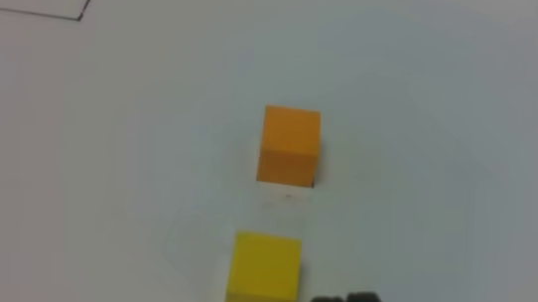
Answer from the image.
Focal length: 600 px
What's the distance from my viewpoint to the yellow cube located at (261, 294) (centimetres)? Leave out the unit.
35.2
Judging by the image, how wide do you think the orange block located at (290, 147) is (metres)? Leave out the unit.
0.041
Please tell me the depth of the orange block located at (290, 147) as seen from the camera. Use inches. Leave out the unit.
16.4
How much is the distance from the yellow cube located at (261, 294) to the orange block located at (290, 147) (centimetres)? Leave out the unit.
11.0
